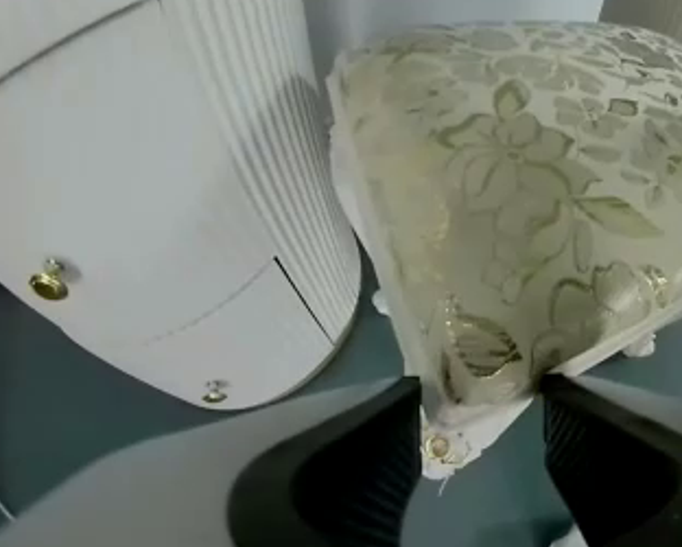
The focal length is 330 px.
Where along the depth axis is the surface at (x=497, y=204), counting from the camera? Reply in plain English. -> The estimated depth of the surface at (x=497, y=204) from the camera is 9.1 centimeters.
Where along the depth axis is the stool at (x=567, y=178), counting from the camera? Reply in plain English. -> The estimated depth of the stool at (x=567, y=178) from the camera is 8.5 centimeters.
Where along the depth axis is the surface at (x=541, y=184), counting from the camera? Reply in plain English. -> The estimated depth of the surface at (x=541, y=184) from the camera is 8.7 centimeters.
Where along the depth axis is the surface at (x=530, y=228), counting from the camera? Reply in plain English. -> The estimated depth of the surface at (x=530, y=228) from the camera is 8.6 centimeters.
